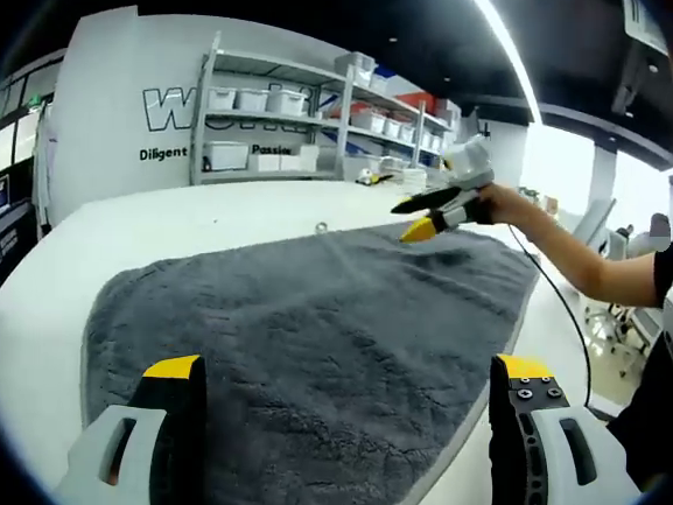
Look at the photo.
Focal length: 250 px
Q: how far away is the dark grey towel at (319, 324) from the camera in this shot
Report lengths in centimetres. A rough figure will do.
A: 20 centimetres or so.
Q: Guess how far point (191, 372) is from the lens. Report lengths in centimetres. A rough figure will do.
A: 8 centimetres.
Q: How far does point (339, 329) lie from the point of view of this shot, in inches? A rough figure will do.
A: About 8 inches from the camera.
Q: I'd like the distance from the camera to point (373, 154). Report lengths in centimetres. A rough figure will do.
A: Point (373, 154) sits about 383 centimetres away.
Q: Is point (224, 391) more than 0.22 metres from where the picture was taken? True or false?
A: False.
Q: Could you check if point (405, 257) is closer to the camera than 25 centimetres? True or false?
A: False.
